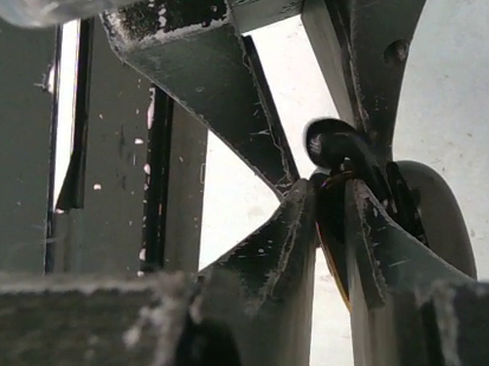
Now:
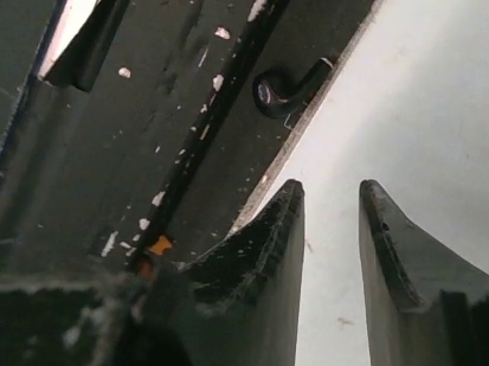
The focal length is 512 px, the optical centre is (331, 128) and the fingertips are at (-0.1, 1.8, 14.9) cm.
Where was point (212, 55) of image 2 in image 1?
[138, 155]
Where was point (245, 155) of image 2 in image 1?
[187, 210]
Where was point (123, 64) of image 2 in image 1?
[95, 182]
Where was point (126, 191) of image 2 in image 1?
[121, 258]
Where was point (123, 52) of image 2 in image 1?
[92, 176]
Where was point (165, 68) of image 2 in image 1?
[117, 174]
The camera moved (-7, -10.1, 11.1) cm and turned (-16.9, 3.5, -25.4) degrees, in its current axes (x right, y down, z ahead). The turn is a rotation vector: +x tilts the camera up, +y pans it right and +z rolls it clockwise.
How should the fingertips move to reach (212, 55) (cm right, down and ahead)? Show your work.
Same point in image 1: (138, 155)
Lens distortion: small
With the camera's turn undone = (138, 155) rotated by (16.9, -3.5, 25.4) degrees = (133, -96)
Shift in y = -96 - 55 = -151 px
Pixels from centre = -96 - 128 = -224 px
Depth = (focal length · move down - pixels from centre · move ahead) / shift = (512 · (-10.1) - (-224) · 11.1) / (-151) = (-5171.2 - (-2486.4)) / (-151) = -2684.8 / (-151) = 17.8 cm
Right of the camera = (x - centre x) · depth / focal length = (212 - 331) · 17.8 / 512 = -4.1 cm
Down from the camera = (y - centre y) · depth / focal length = (55 - 128) · 17.8 / 512 = -2.5 cm
Offset = (right, down, depth) - fingertips = (-4.1, -2.5, 17.8) - (-0.1, 1.8, 14.9) = (-4.0, -4.3, 2.9) cm
Would the fingertips close on that exact spot? no
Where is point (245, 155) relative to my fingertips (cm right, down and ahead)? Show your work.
Same point in image 1: (187, 210)
Lens distortion: small
With the camera's turn undone = (187, 210) rotated by (16.9, -3.5, 25.4) degrees = (163, -17)
Shift in y = -17 - 155 = -172 px
Pixels from centre = -17 - 128 = -145 px
Depth = (focal length · move down - pixels from centre · move ahead) / shift = (512 · (-10.1) - (-145) · 11.1) / (-172) = (-5171.2 - (-1609.5)) / (-172) = -3561.7 / (-172) = 20.7 cm
Right of the camera = (x - centre x) · depth / focal length = (245 - 331) · 20.7 / 512 = -3.5 cm
Down from the camera = (y - centre y) · depth / focal length = (155 - 128) · 20.7 / 512 = 1.1 cm
Offset = (right, down, depth) - fingertips = (-3.5, 1.1, 20.7) - (-0.1, 1.8, 14.9) = (-3.4, -0.7, 5.8) cm
Would the fingertips close on that exact spot? no
